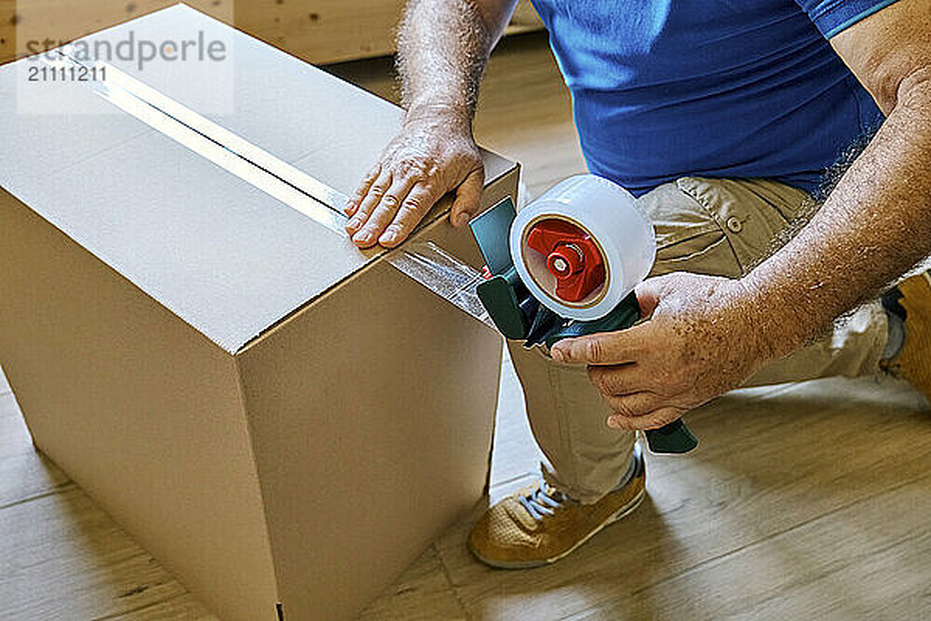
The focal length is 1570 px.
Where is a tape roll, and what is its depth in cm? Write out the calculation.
Location: (598, 225)
Endpoints: (520, 278), (643, 211)
Size in the image = √((643 − 520)² + (278 − 211)²) = 140 px
Real size ≈ 12.2 cm
Depth = focal length × real size / size in the image = 1570 × 12.2 / 140 = 136.8 cm
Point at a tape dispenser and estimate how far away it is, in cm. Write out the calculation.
Location: (570, 270)
Endpoints: (508, 199), (688, 451)
Size in the image = √((688 − 508)² + (451 − 199)²) = 310 px
Real size ≈ 27.5 cm
Depth = focal length × real size / size in the image = 1570 × 27.5 / 310 = 139.3 cm
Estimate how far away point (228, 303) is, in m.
1.469
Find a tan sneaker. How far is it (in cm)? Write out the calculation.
Location: (550, 522)
Endpoints: (470, 550), (646, 486)
Size in the image = √((646 − 470)² + (550 − 486)²) = 187 px
Real size ≈ 22.7 cm
Depth = focal length × real size / size in the image = 1570 × 22.7 / 187 = 190.6 cm
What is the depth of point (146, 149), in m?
1.657
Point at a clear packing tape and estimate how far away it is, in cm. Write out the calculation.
Location: (275, 177)
Endpoints: (55, 50), (492, 323)
Size in the image = √((492 − 55)² + (323 − 50)²) = 515 px
Real size ≈ 53.7 cm
Depth = focal length × real size / size in the image = 1570 × 53.7 / 515 = 163.7 cm
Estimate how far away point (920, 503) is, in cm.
197.4
